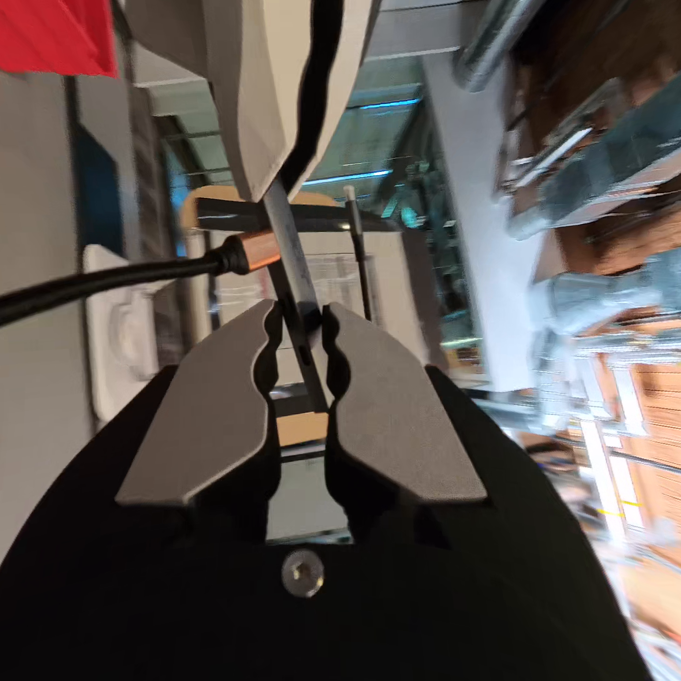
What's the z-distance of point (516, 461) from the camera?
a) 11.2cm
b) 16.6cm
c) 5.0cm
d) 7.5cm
d
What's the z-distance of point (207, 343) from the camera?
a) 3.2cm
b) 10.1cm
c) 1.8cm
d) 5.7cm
b
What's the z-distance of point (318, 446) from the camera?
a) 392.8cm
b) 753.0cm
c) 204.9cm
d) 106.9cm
a
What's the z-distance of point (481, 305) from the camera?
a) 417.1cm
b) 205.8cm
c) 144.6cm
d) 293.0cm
d
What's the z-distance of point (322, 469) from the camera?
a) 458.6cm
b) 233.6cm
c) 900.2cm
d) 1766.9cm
a
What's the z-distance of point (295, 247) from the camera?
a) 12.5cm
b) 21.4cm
a
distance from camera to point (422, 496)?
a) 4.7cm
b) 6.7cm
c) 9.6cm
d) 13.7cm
b
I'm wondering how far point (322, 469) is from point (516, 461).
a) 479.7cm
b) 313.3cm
a
